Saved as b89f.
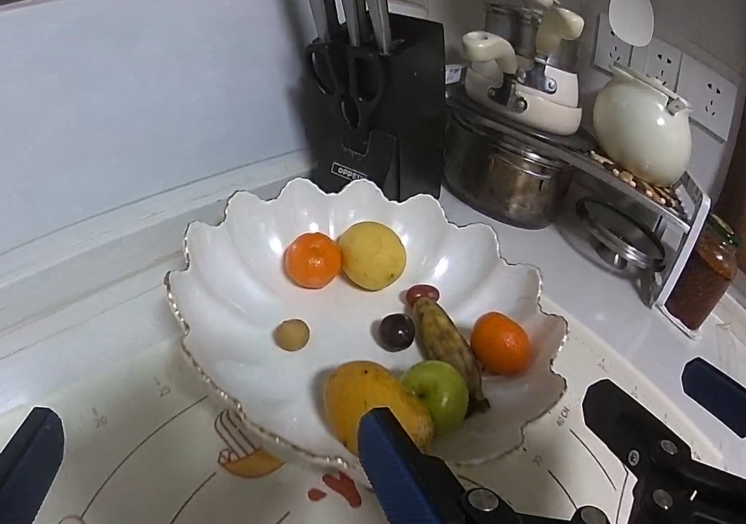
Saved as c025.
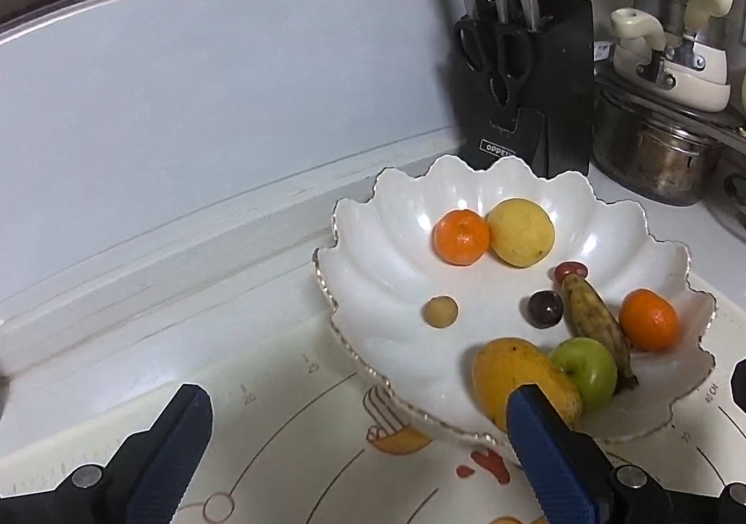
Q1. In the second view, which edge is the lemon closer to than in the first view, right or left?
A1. right

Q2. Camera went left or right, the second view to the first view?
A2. right

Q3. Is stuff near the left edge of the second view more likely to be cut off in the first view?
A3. yes

